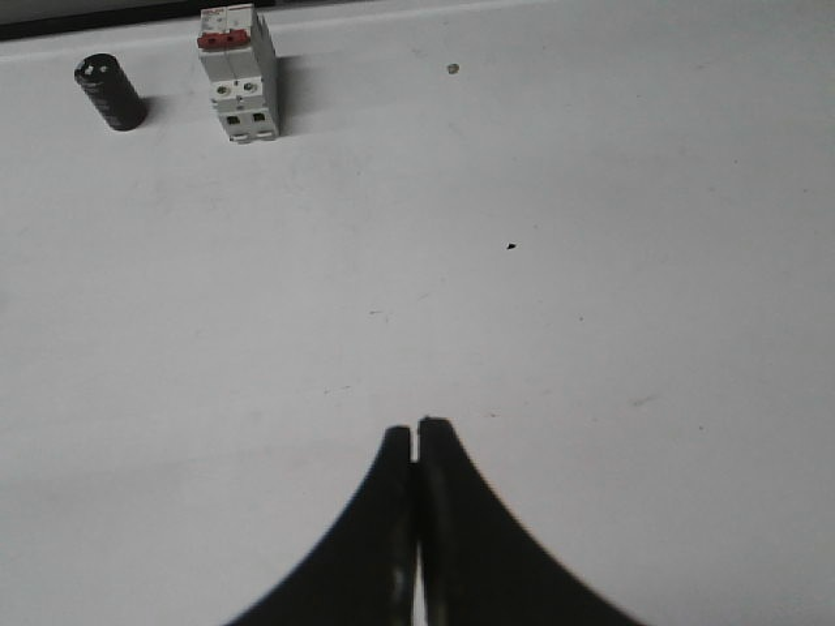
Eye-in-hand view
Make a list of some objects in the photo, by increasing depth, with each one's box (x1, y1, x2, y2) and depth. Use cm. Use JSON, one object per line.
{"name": "gray circuit breaker", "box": [197, 4, 279, 143], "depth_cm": 41.2}
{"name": "black cylinder", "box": [74, 53, 147, 130], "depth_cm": 43.7}

